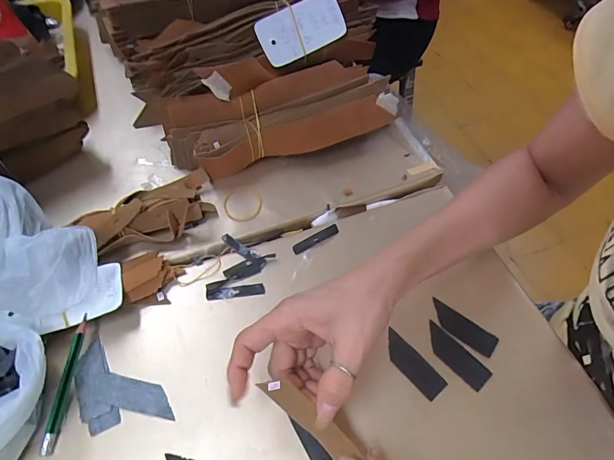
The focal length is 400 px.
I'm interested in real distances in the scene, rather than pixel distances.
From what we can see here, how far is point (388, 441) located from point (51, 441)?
0.26 metres

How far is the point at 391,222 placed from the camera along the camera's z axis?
0.43 m

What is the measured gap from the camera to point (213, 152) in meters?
0.43

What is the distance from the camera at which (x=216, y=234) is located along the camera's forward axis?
1.383 feet

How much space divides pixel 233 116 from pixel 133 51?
0.636 feet

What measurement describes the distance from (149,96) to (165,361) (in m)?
0.33

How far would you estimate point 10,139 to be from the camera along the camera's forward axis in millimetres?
408

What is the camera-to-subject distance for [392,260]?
30.0cm

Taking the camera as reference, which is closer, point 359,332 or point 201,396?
point 359,332

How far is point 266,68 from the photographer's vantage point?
46.6cm

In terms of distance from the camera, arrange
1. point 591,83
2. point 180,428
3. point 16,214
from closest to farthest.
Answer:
point 591,83
point 180,428
point 16,214

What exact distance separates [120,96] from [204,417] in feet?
1.47

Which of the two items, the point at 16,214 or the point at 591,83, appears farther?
the point at 16,214

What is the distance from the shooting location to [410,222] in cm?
42.5

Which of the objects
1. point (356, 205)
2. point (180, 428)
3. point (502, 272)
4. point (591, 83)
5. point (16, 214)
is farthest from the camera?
point (356, 205)

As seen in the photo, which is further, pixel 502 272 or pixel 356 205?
pixel 356 205

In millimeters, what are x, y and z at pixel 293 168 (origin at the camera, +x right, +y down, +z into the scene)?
(-15, -72, 475)

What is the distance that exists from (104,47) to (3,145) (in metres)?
0.30

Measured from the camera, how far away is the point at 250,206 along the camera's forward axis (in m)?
0.44

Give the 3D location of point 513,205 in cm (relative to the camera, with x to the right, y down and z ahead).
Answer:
(18.2, -2.2, 34.9)

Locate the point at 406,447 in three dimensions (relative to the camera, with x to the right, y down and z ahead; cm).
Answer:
(7.9, 17.3, 31.8)

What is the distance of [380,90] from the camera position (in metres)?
0.47

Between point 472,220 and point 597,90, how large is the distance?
0.13m
